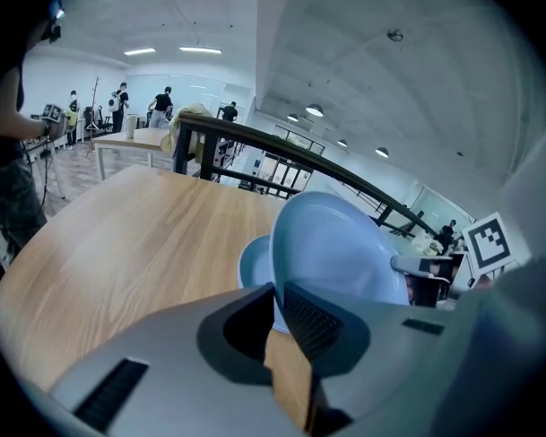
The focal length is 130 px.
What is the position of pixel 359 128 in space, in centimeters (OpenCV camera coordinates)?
(341.5, -354.6, 417.3)

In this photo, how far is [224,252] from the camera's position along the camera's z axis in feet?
0.969

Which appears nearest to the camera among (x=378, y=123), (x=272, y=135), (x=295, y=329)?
(x=295, y=329)

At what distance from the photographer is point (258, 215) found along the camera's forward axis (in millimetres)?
470

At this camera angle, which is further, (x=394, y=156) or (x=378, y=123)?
(x=394, y=156)

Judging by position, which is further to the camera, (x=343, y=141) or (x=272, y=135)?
(x=343, y=141)

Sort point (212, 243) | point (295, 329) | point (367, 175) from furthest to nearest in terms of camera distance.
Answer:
point (367, 175), point (212, 243), point (295, 329)

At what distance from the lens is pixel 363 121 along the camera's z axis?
3672mm

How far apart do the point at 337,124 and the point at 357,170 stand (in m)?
2.262

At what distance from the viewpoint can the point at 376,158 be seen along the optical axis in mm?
4597

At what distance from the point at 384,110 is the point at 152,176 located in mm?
5313

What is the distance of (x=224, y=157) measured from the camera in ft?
5.578

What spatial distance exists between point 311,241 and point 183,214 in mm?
344

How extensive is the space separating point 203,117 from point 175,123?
15.3cm

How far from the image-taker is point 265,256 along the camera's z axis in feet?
1.039

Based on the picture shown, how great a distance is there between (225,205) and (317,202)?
1.129 ft

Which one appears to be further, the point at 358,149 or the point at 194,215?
the point at 358,149

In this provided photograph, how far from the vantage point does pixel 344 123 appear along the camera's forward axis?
438.2cm

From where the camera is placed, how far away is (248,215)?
1.470 feet

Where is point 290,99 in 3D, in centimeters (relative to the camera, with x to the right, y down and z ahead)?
(63.8, -463.4, 419.7)

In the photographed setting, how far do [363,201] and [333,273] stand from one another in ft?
20.765

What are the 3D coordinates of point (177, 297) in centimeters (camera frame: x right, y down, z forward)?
(-15.9, 13.2, 18.1)

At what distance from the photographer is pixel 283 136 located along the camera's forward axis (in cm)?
568.9
